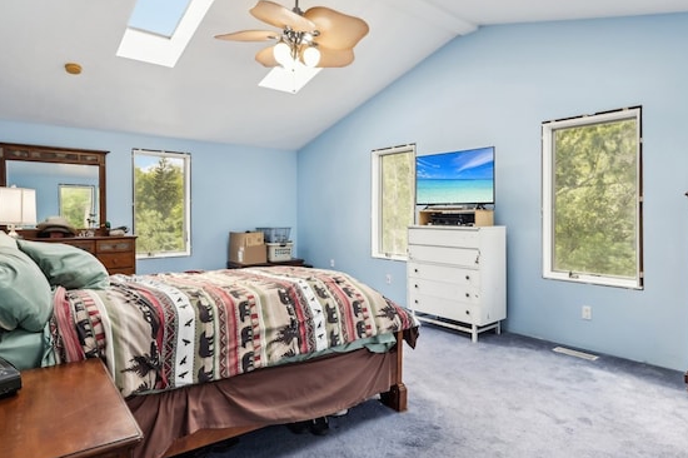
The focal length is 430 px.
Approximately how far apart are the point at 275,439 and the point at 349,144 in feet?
13.3

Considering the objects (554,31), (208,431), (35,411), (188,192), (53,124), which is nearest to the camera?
(35,411)

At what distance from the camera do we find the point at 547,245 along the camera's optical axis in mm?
3805

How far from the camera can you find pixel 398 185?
5136 millimetres

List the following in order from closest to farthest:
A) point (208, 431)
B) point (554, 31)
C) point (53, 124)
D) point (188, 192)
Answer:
point (208, 431) → point (554, 31) → point (53, 124) → point (188, 192)

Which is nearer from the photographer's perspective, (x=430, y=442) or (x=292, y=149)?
(x=430, y=442)

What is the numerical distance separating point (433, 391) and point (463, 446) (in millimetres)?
645

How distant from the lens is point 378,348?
7.94ft

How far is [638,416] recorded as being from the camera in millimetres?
2432

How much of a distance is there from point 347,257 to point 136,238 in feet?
8.46

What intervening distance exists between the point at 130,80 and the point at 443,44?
3.17m

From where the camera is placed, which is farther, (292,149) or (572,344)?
(292,149)

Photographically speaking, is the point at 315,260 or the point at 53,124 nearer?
the point at 53,124

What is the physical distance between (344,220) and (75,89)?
3.33 metres

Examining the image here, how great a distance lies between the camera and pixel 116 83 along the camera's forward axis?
4.07 m

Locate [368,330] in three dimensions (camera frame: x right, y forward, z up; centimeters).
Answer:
(13, 234, -55)

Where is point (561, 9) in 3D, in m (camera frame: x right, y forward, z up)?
(1.68, 3.28, 1.70)

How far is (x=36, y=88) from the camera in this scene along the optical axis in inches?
154

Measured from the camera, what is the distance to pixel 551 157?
12.4 ft

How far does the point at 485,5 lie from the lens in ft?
11.2

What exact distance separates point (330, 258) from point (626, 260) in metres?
3.51

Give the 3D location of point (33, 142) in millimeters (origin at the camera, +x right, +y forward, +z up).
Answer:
(-3311, 4449, 928)

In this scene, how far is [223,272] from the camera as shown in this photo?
2.73 m
